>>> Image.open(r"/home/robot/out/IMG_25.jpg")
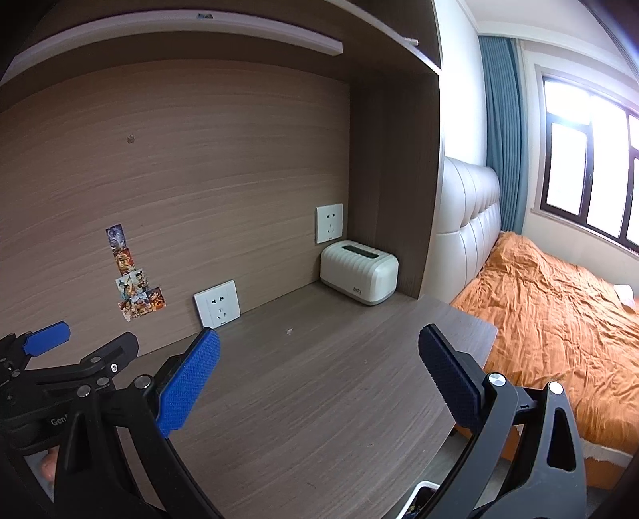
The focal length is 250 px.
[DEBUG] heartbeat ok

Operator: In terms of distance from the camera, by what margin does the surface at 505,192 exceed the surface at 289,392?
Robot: About 1339 millimetres.
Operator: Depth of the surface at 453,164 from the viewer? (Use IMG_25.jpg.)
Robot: Maybe 759 millimetres.
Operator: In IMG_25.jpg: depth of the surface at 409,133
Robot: About 424 millimetres.
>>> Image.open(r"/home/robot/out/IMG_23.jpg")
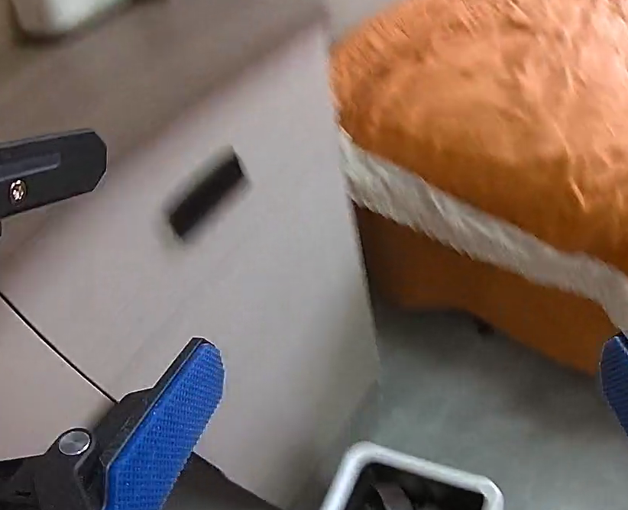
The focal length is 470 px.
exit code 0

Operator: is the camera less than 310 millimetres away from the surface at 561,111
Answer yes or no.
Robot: no
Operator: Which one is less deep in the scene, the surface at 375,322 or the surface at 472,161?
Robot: The surface at 472,161 is closest.
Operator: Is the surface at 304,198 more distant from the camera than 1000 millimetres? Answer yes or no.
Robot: no
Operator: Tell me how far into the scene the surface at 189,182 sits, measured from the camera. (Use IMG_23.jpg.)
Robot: I'd estimate 328 millimetres.
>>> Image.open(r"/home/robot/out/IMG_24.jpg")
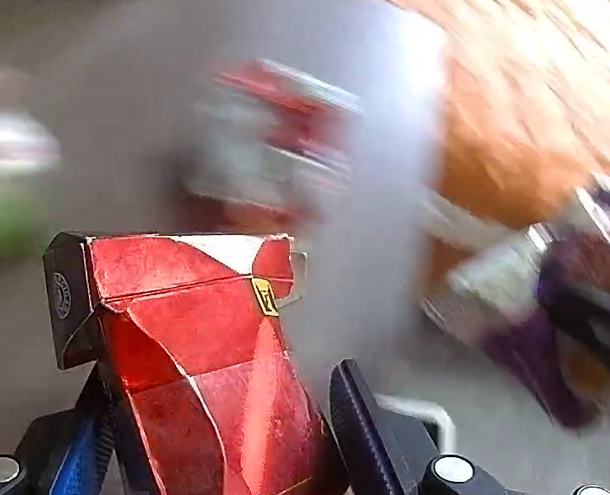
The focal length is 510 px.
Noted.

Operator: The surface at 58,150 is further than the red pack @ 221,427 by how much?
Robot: 164 millimetres farther.
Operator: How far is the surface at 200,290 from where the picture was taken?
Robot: That's 101 millimetres.
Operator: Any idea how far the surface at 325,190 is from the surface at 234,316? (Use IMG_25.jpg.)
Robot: Just about 335 millimetres.
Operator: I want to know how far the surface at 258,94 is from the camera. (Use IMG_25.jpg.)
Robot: The depth is 352 millimetres.
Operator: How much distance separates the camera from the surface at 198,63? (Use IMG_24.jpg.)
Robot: It's 327 millimetres away.
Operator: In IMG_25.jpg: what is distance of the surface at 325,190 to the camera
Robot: Its depth is about 540 millimetres.
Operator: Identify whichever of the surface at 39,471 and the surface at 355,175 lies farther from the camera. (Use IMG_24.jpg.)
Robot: Probably the surface at 355,175.
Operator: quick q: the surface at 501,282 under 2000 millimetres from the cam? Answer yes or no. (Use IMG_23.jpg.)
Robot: yes
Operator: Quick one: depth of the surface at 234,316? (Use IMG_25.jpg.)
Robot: Maybe 466 millimetres.
